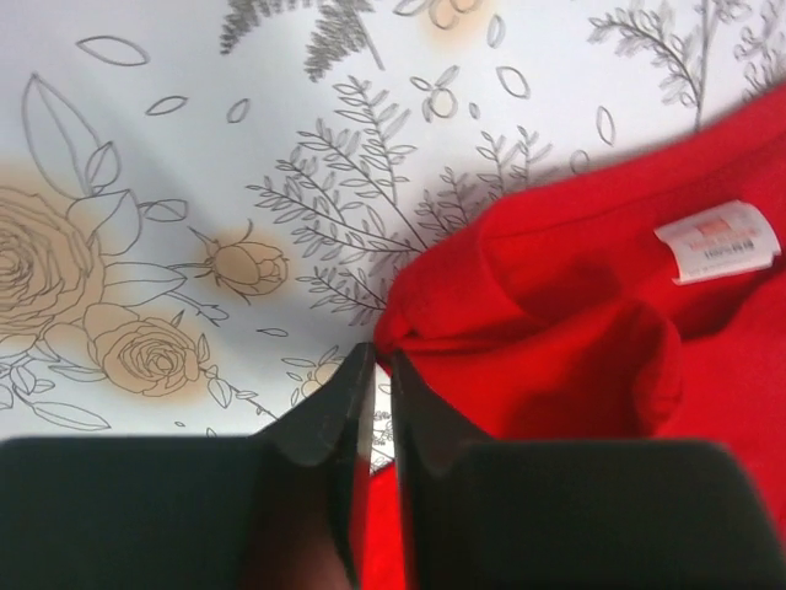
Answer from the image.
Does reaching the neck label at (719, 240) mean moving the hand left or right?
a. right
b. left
a.
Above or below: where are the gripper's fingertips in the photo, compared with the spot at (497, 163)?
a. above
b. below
b.
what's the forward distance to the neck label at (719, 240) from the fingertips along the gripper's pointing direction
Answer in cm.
1.8 cm
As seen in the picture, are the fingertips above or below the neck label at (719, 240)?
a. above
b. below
b.
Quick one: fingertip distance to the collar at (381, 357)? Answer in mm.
2 mm
